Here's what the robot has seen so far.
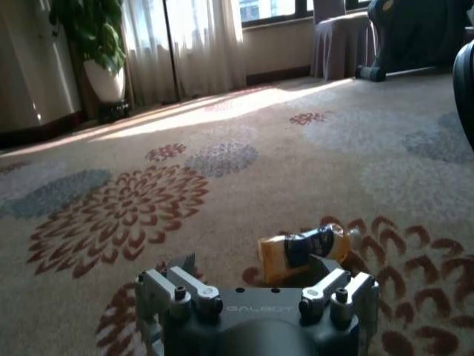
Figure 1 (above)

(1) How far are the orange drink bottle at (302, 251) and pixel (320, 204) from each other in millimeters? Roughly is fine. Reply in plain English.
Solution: About 245 mm, straight-line.
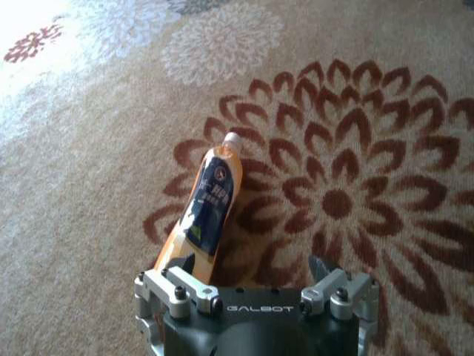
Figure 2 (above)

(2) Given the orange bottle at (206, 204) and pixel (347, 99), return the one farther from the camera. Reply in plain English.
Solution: pixel (347, 99)
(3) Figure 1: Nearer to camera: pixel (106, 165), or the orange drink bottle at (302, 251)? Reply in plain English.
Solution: The orange drink bottle at (302, 251), it seems.
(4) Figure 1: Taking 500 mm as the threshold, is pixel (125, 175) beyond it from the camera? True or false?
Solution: True.
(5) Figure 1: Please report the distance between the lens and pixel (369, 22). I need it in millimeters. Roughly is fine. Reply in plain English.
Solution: Depth: 2254 mm.
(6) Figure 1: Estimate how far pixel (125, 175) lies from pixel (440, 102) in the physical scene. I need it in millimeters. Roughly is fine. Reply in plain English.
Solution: Around 1641 mm.
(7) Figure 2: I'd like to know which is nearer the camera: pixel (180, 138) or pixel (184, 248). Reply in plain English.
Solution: Pixel (184, 248) is nearer.
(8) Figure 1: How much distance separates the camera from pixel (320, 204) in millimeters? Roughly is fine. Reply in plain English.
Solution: Maybe 675 mm.
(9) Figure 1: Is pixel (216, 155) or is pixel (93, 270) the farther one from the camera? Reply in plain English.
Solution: That would be pixel (216, 155).
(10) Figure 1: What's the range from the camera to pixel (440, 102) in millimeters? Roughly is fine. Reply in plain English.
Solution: It's roughly 1282 mm from the lens.
